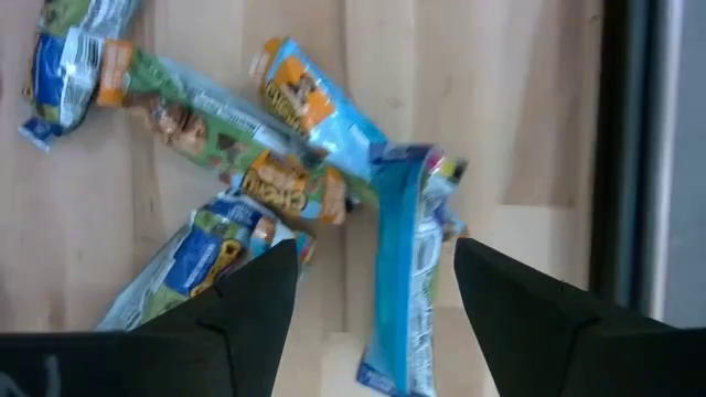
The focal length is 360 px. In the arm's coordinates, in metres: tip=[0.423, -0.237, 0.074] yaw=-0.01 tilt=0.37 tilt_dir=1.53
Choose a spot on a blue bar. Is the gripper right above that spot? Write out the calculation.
Blue bar: at (403, 265)
Where the gripper would land: (377, 244)
Gap right in the image ≈ 0.010 m
Gap up in the image ≈ -0.008 m
Image right, in the arm's axes = (cos(yaw), sin(yaw)) = (cos(-0.01), sin(-0.01)) = (1.000, -0.010)
Image up, in the arm's axes = (-sin(yaw), cos(yaw)) = (0.010, 1.000)
Move = gap right × image right + gap up × image up = 0.010 × (1.000, -0.010) + (-0.008) × (0.010, 1.000) = (0.010, -0.008) m
Target = tip + move = (0.423, -0.237) + (0.010, -0.008) = (0.433, -0.245) m
Length of the move = √(0.010² + (-0.008)²) = 0.013 m
Lined up (within 0.02 m)? 0.013 < 0.02, so yes
